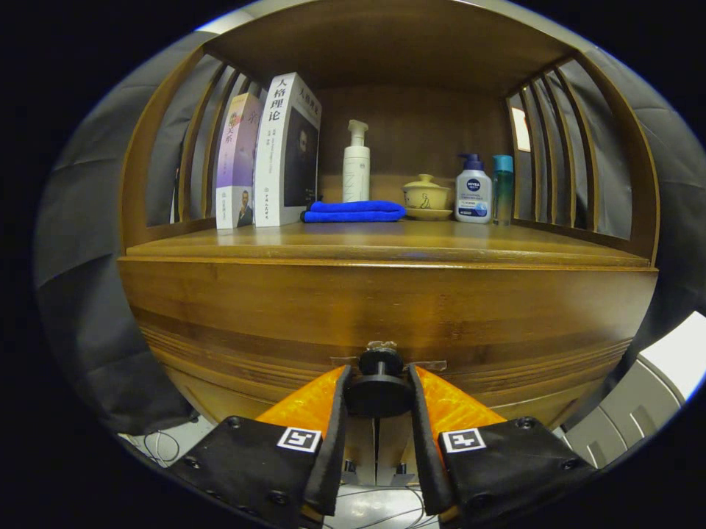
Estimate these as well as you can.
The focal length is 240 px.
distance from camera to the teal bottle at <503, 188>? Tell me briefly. Depth: 31.4 centimetres.
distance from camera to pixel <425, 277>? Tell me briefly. Depth: 12.2 centimetres.
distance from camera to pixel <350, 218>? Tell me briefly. Depth: 30.5 centimetres.
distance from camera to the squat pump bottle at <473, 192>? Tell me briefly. Depth: 33.6 centimetres.
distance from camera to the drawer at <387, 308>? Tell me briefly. Depth: 12.8 centimetres.
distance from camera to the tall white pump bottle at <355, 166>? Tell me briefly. Depth: 34.3 centimetres.
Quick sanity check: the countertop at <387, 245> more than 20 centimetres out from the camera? no
